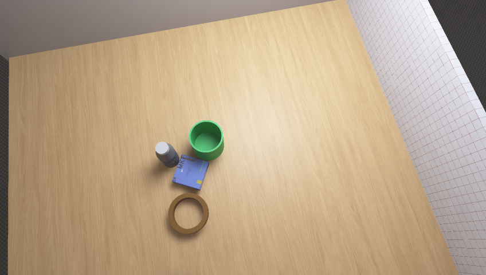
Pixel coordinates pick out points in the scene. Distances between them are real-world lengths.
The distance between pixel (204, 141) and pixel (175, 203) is 7.2 inches.
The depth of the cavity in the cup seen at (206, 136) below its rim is 3.0 inches.
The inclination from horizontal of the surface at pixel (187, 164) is 0 deg.
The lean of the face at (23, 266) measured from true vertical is 90 deg.
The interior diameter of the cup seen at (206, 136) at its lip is 3.0 inches.
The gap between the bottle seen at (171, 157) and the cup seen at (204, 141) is 1.7 inches.
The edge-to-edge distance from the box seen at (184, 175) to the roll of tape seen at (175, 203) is 0.5 inches.
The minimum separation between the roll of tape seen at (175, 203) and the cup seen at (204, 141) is 3.8 inches.
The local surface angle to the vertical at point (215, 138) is 89 deg.
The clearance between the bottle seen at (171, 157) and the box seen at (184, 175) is 0.2 inches.
